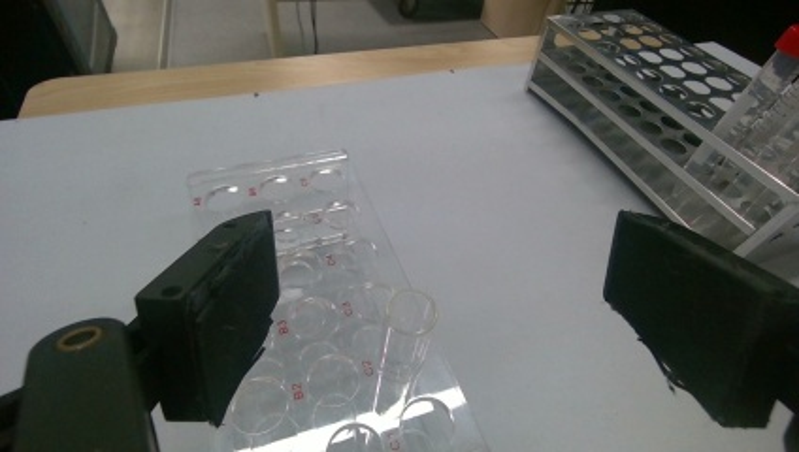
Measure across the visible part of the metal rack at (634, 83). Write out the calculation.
True size ≈ 11.8 cm
Opposite edges: (629, 178), (731, 68)
Size in pixels = √((731 − 629)² + (178 − 68)²) = 150 px
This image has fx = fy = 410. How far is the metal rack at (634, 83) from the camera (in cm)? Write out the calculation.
Distance from the camera = focal length × true size / size in pixels = 410 × 11.8 / 150 = 32.3 cm
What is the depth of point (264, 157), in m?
0.31
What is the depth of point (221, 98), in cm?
35.9
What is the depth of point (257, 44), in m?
1.88
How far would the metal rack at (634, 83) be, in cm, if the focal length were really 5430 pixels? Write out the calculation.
Distance from the camera = focal length × true size / size in pixels = 5430 × 11.8 / 150 = 427.2 cm
